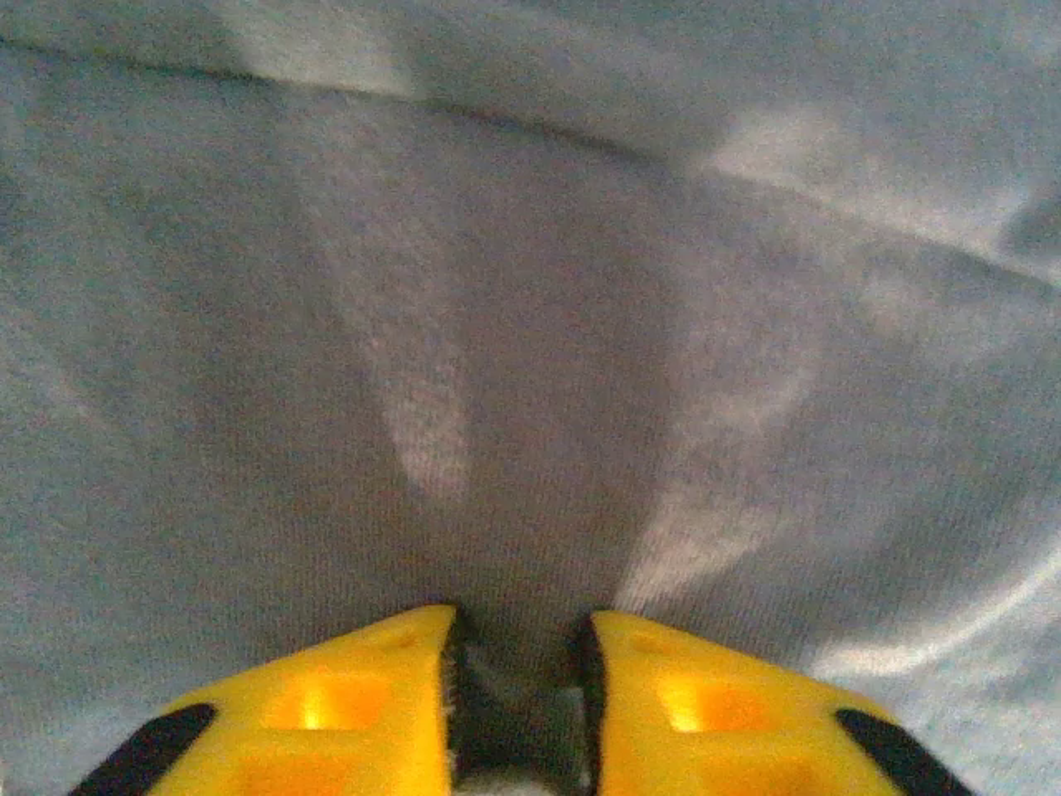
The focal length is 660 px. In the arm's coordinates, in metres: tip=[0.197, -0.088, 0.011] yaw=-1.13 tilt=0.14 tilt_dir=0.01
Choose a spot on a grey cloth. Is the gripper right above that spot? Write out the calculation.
Grey cloth: pixel (668, 330)
Going straight down, the gripper lands at: (525, 641)
Error right in the image ≈ 0.018 m
Error up in the image ≈ 0.045 m
Image right, in the arm's axes = (cos(yaw), sin(yaw)) = (cos(-1.13), sin(-1.13)) = (0.427, -0.904)
Image up, in the arm's axes = (-sin(yaw), cos(yaw)) = (0.904, 0.427)
Move = error right × image right + error up × image up = 0.018 × (0.427, -0.904) + 0.045 × (0.904, 0.427) = (0.048, 0.003) m
Target = tip + move = (0.197, -0.088) + (0.048, 0.003) = (0.245, -0.085) m
Length of the move = √(0.048² + 0.003²) = 0.048 m
Lined up (within 0.02 m)? 0.048 ≥ 0.02, so no
